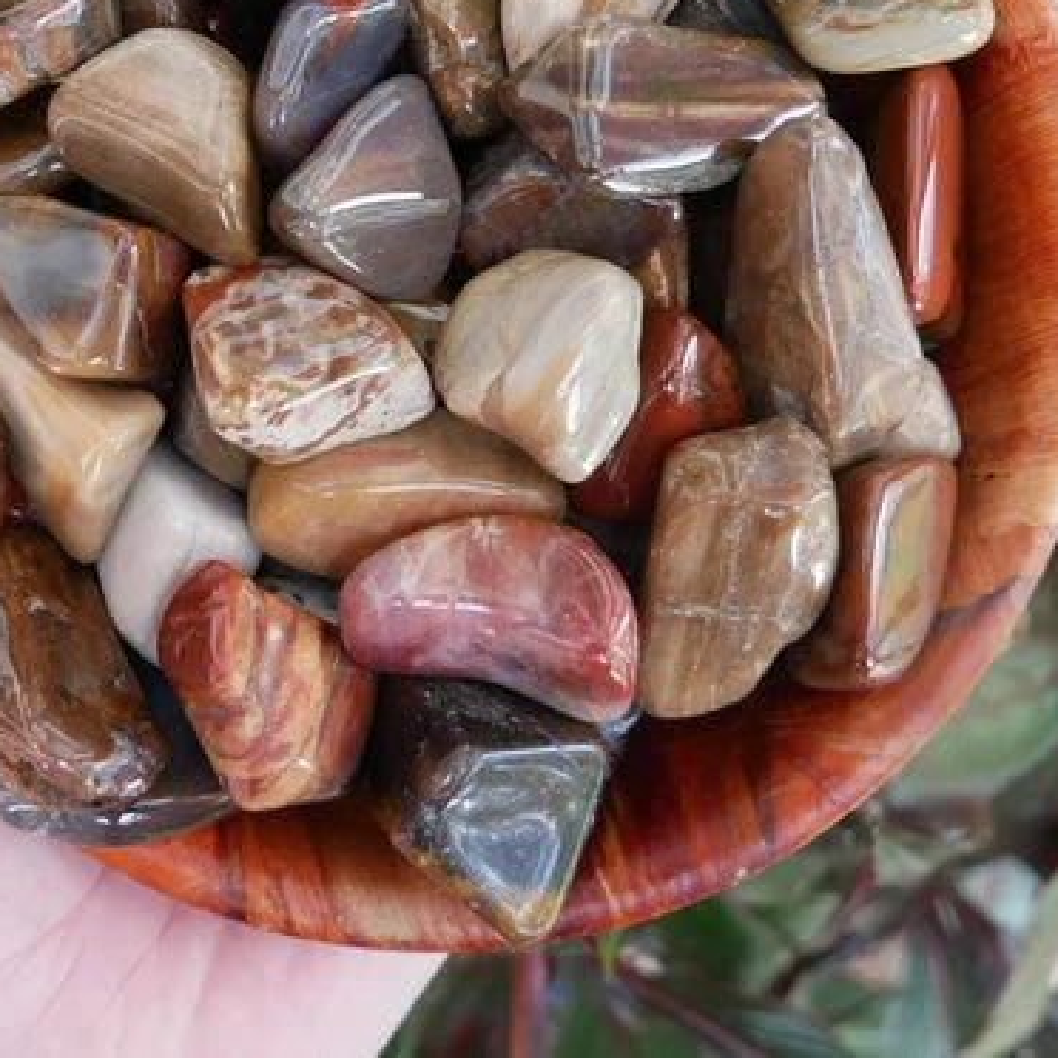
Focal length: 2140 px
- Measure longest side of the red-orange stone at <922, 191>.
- My estimate is 3 cm.
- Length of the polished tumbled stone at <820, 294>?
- I'd put the polished tumbled stone at <820, 294> at 4 cm.
